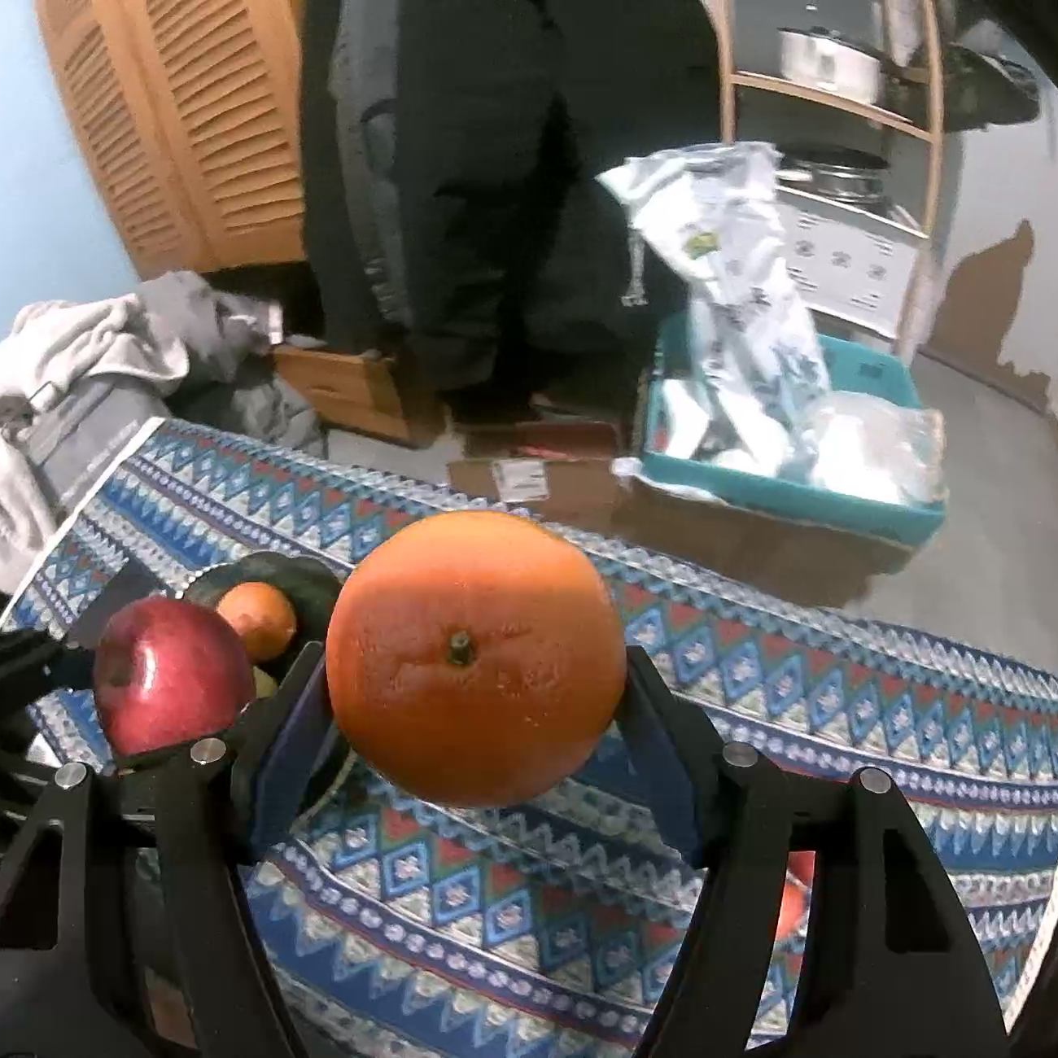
Using column numbers that increase to the right, is the column of the large round orange located at (474, 640) the bigger number compared with the red apple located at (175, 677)? yes
If the column index for the small orange fruit located at (256, 608) were accidentally copied from the large round orange located at (474, 640), would it be too large or too small, with columns numbered left to right? too large
Considering only the small orange fruit located at (256, 608) and the large round orange located at (474, 640), is the large round orange located at (474, 640) in the background or the foreground? the foreground
If the frame stays fixed, which way must the picture move to put the small orange fruit located at (256, 608) in the centre, right or left? right
